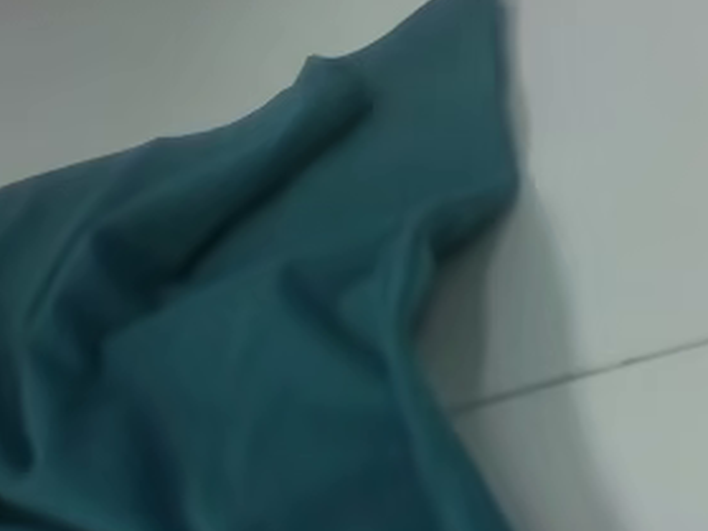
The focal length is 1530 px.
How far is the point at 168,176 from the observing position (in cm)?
64.3

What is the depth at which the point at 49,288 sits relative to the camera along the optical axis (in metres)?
0.61

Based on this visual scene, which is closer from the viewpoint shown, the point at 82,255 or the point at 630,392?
the point at 630,392

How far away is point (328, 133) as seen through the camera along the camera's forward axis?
0.58 metres

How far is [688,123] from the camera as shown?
482mm

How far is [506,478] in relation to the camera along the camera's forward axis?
15.52 inches

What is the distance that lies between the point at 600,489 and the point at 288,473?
4.04 inches

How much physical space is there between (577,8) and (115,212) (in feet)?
0.62

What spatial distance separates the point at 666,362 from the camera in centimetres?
39.8

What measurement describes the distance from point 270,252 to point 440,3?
144 millimetres

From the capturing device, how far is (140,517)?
456 mm

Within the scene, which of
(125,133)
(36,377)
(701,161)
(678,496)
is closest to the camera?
(678,496)

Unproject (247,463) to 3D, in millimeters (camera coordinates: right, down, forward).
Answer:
(-32, 59, 455)

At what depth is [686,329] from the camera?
406 millimetres

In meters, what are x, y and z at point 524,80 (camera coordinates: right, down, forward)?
(0.061, -0.067, 0.560)

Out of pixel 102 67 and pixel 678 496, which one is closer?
pixel 678 496

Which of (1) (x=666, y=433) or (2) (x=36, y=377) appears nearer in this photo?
(1) (x=666, y=433)

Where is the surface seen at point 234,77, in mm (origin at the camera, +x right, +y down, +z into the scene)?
(-55, -87, 713)

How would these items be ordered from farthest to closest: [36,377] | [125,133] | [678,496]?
[125,133]
[36,377]
[678,496]

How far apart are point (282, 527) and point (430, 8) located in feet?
0.91

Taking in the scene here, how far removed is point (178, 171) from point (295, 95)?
2.70 inches

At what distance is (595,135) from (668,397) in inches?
5.48

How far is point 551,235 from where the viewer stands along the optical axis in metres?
0.47
